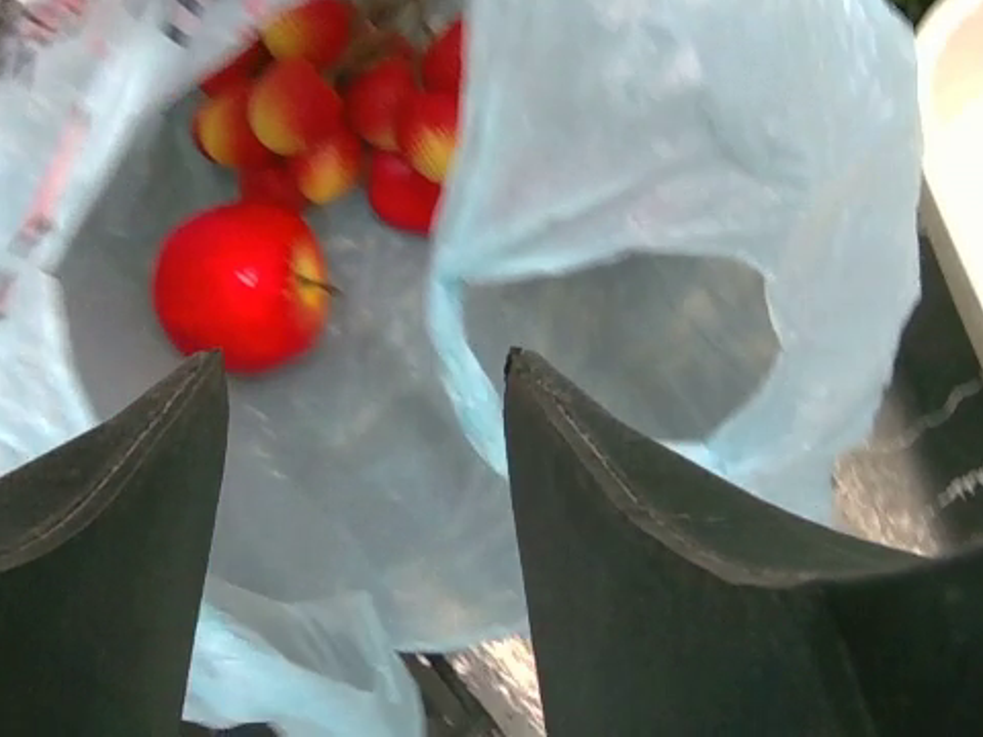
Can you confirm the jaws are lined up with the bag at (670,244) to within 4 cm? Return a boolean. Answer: False
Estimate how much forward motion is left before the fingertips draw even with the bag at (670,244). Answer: Around 4.9 cm to go.
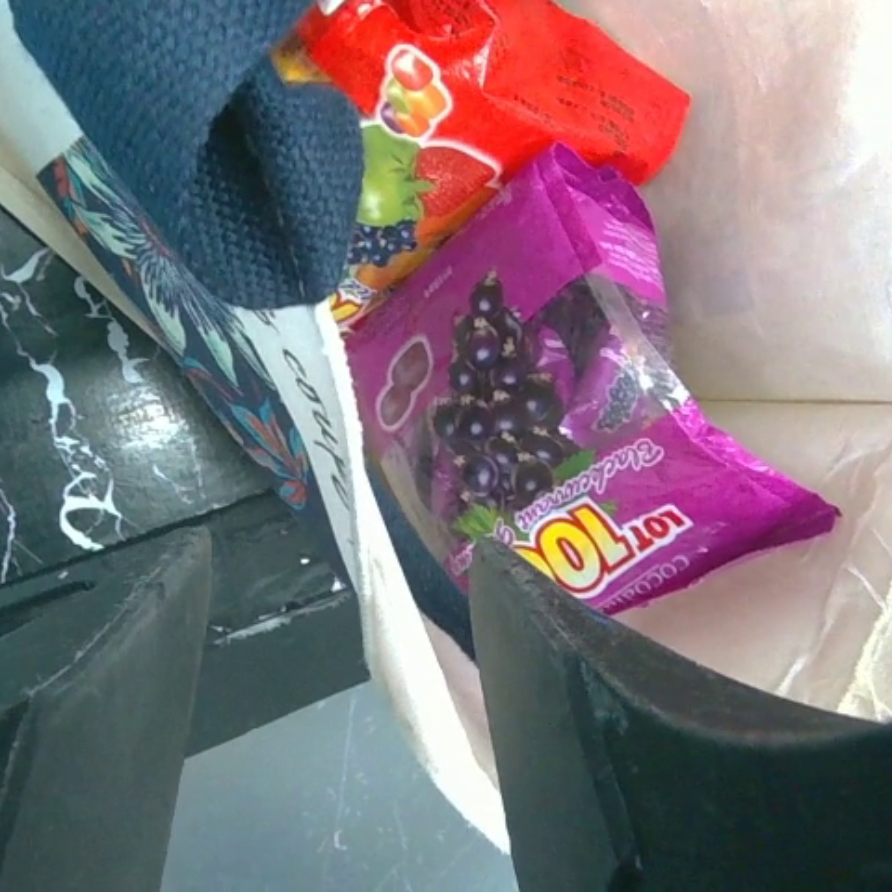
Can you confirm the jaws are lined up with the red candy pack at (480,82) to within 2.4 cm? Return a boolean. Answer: False
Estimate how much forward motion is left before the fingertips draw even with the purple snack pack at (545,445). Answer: Around 8.9 cm to go.
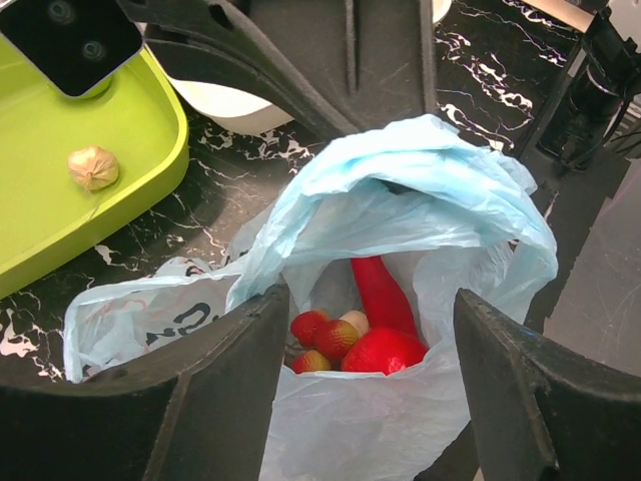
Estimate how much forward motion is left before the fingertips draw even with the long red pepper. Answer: Around 14.4 cm to go.
